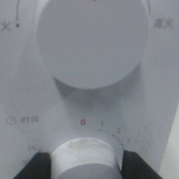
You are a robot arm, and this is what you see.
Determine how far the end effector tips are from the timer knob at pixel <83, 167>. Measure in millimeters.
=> Roughly 12 millimeters.
